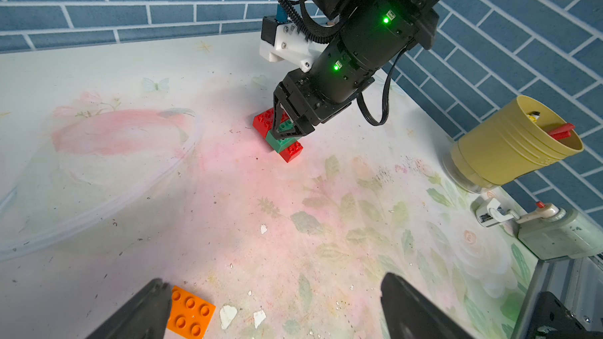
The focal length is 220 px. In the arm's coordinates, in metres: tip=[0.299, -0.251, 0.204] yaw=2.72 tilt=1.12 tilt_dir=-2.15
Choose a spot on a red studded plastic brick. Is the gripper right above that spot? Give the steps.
Red studded plastic brick: pixel (292, 150)
Spot straight below the gripper: (223, 308)
Error right in the picture ≈ 0.078 m
Error up in the picture ≈ 0.194 m
Picture right, in the arm's axes = (cos(yaw), sin(yaw)) = (cos(2.72), sin(2.72)) = (-0.912, 0.409)
Picture up, in the arm's axes = (-sin(yaw), cos(yaw)) = (-0.409, -0.912)
Move = error right * picture right + error up * picture up = 0.078 * (-0.912, 0.409) + 0.194 * (-0.409, -0.912) = (-0.150, -0.145) m
New position = tip + move = (0.299, -0.251) + (-0.150, -0.145) = (0.149, -0.396) m
Length of the move = sqrt((-0.150)^2 + (-0.145)^2) = 0.209 m
Lined up (within 0.02 m)? 0.209 >= 0.02, so no
